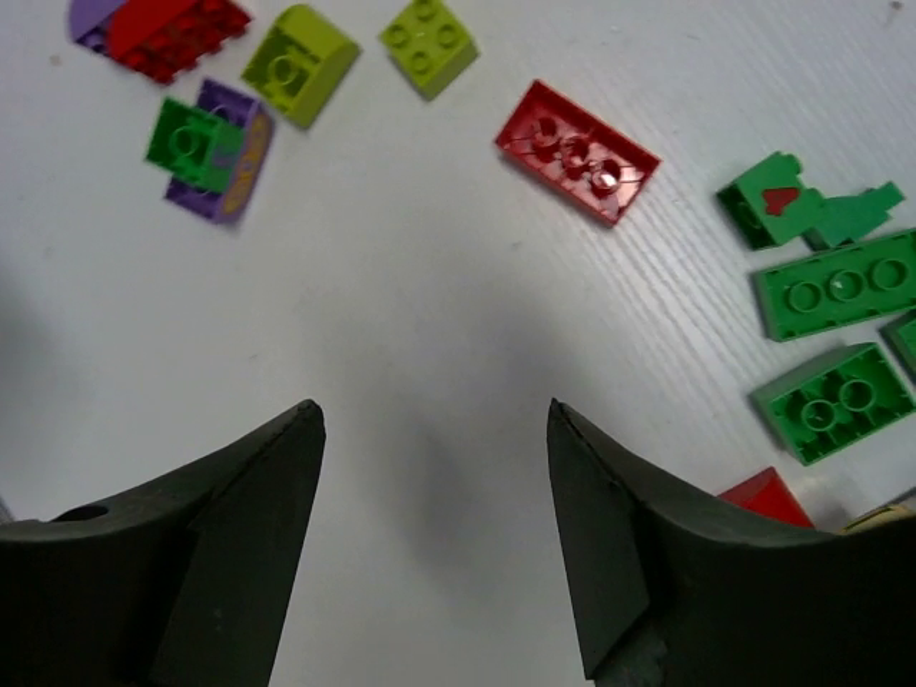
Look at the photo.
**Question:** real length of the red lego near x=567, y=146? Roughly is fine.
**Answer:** 6 cm

